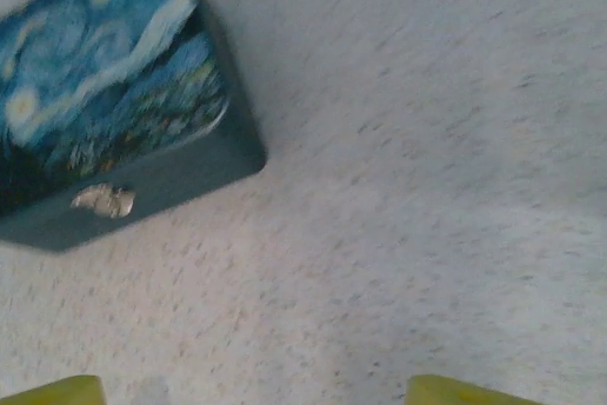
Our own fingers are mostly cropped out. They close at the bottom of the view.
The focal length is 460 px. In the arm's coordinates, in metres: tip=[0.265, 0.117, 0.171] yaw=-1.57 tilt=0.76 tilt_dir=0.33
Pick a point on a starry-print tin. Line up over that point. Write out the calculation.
Starry-print tin: at (93, 110)
Spot straight below the gripper: (346, 365)
Gap right in the image ≈ -0.111 m
Gap up in the image ≈ 0.129 m
Image right, in the arm's axes = (cos(yaw), sin(yaw)) = (cos(-1.57), sin(-1.57)) = (0.001, -1.000)
Image up, in the arm's axes = (-sin(yaw), cos(yaw)) = (1.000, 0.001)
Move = gap right × image right + gap up × image up = -0.111 × (0.001, -1.000) + 0.129 × (1.000, 0.001) = (0.129, 0.111) m
New position = tip + move = (0.265, 0.117) + (0.129, 0.111) = (0.394, 0.228) m
Length of the move = √(0.129² + 0.111²) = 0.170 m
Lined up to begin with (within 0.02 m)? 0.170 ≥ 0.02, so no
